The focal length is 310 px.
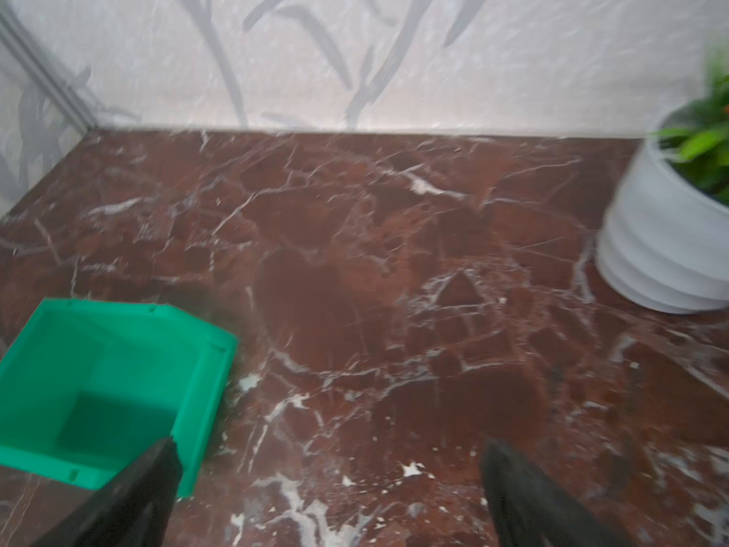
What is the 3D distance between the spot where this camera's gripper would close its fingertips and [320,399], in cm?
18.7

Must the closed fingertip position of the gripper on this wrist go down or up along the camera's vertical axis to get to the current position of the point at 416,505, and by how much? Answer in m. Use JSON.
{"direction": "down", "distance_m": 0.107}

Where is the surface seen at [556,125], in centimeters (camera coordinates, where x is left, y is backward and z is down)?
(-25.3, -44.9, -18.7)

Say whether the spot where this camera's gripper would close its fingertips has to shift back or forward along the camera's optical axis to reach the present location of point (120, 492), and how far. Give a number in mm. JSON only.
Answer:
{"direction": "back", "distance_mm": 29}

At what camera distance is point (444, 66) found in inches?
16.53

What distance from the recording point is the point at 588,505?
22.7 centimetres

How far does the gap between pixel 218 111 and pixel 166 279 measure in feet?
1.105

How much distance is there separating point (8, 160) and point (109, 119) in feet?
0.618

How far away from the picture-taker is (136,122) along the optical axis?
585 millimetres

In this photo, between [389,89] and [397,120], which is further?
[397,120]

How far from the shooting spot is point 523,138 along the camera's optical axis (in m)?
0.430

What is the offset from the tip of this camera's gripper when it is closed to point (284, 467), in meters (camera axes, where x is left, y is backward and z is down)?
(0.053, -0.151, 0.097)

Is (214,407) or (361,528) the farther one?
(214,407)

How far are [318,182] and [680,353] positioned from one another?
0.387 m

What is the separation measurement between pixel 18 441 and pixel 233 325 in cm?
19.5

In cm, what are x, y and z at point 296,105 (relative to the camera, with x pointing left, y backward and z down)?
(11.5, -49.7, -25.9)

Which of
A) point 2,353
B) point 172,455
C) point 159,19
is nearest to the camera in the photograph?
point 172,455

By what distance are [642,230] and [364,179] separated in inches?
10.82

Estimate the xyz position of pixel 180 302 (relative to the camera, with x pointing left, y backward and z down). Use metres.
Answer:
(0.214, -0.333, 0.032)

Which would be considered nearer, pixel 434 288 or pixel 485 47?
pixel 434 288

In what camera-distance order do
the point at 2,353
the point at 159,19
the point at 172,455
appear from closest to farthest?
the point at 172,455
the point at 2,353
the point at 159,19

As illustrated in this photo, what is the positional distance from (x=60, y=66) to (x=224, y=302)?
60.6 cm

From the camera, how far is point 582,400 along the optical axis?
0.859 feet

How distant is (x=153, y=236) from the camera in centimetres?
39.2

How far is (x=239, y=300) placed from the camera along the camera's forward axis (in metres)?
0.330

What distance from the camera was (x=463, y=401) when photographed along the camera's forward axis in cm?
26.5

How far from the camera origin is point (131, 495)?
6.6 centimetres
